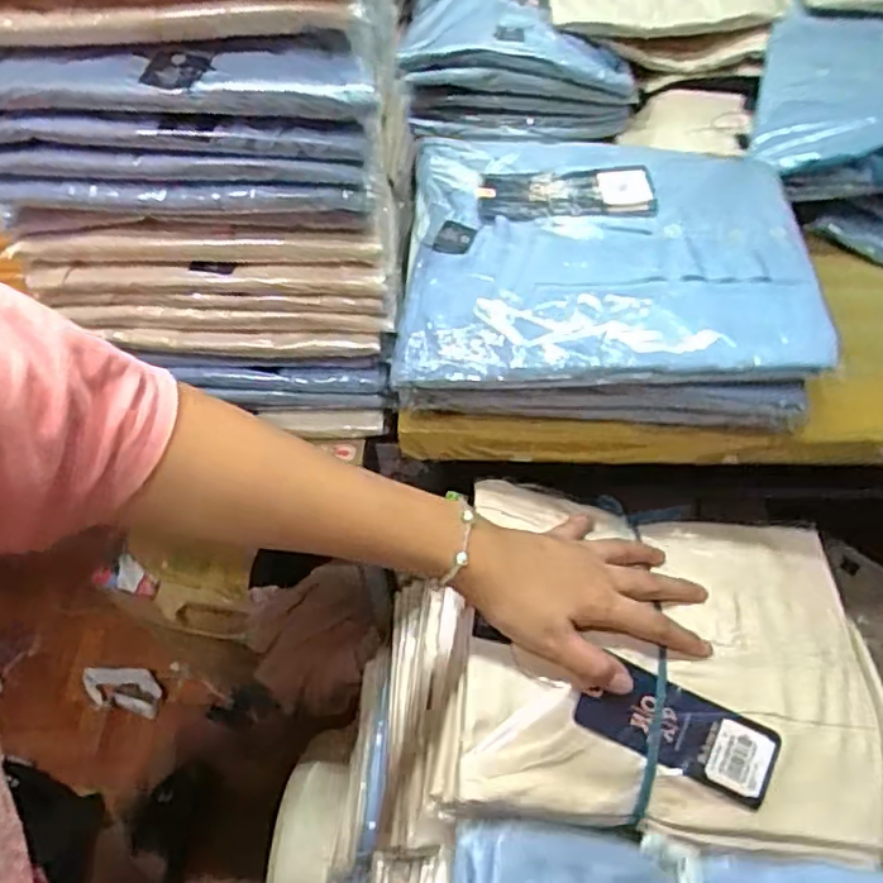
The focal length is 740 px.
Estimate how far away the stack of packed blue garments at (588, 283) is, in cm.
49.9
